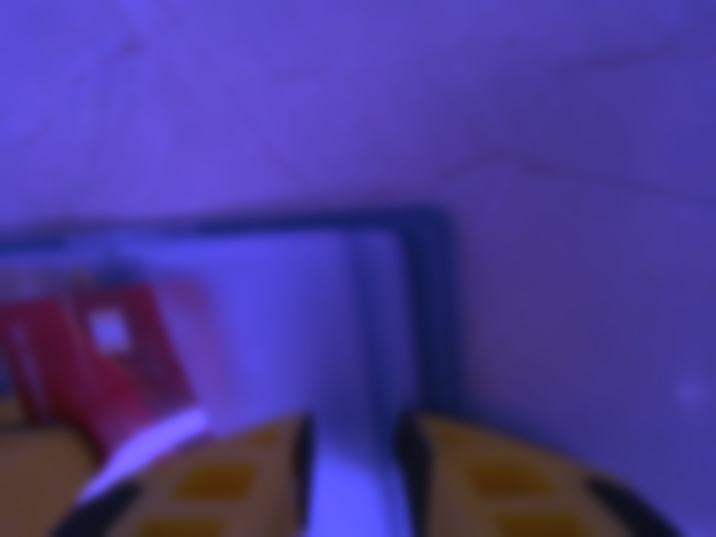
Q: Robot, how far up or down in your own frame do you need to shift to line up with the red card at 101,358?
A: up 6 mm
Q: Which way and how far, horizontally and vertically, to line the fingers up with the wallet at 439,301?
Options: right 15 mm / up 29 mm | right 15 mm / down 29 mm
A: right 15 mm / up 29 mm
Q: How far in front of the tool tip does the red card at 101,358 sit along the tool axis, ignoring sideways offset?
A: 18 mm
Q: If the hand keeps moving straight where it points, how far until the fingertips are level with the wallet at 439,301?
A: 7 mm
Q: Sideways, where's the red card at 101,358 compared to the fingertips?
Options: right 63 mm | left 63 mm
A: left 63 mm
